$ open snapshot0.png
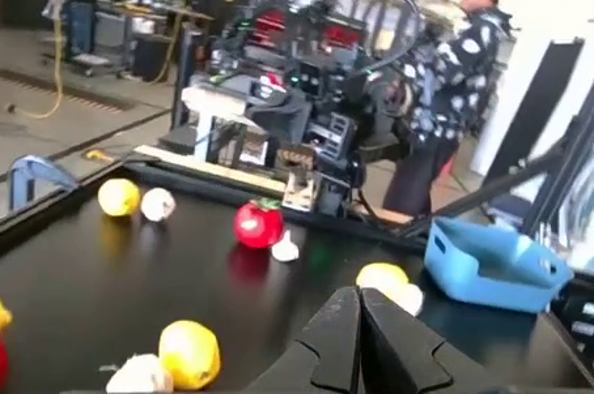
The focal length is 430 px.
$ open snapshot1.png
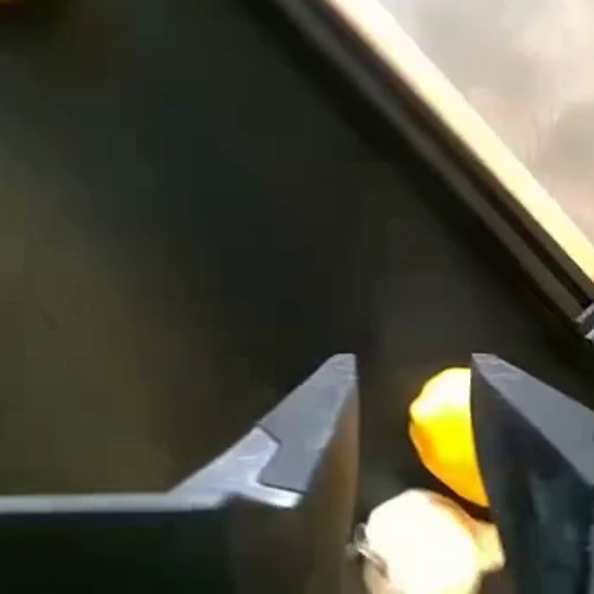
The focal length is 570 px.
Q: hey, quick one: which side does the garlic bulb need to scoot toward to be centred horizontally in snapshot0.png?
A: right
